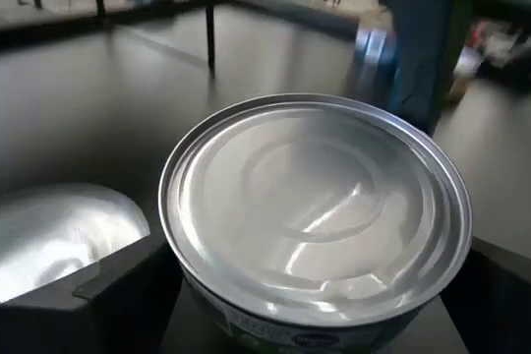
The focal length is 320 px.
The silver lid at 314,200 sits 2.6 cm from the gripper's fingertips.
